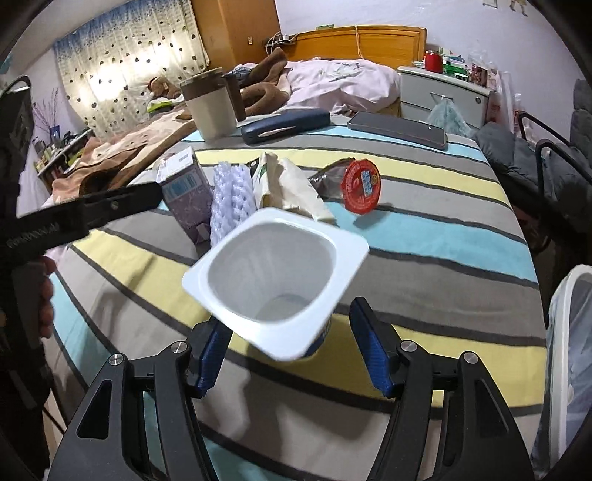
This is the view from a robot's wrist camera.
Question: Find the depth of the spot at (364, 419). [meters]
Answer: Around 0.087 meters.

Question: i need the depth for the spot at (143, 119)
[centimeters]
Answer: Maybe 181.2 centimeters.

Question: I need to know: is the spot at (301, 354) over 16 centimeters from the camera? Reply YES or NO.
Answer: NO.

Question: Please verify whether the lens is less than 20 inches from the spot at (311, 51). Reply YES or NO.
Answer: NO.

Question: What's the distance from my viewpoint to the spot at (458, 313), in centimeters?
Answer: Maybe 11.2 centimeters.

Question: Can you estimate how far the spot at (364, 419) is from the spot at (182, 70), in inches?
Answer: Around 113.0 inches, point to point.

